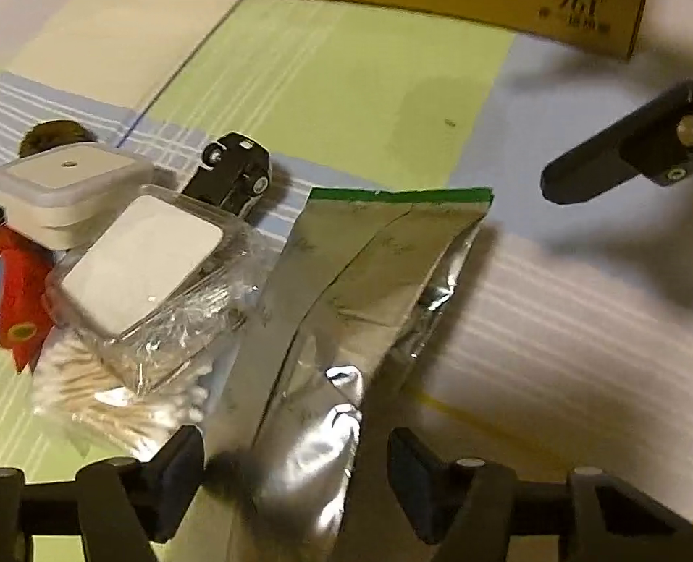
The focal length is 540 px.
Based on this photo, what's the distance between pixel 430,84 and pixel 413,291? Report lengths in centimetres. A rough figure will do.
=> Approximately 15 cm.
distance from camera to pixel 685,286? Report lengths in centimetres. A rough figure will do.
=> Approximately 19 cm.
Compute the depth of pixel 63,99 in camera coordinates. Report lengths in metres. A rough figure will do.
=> Approximately 0.30 m.
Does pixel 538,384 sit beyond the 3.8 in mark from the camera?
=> Yes.
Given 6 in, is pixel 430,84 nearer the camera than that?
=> No.
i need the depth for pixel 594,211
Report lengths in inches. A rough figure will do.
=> Approximately 8 in.
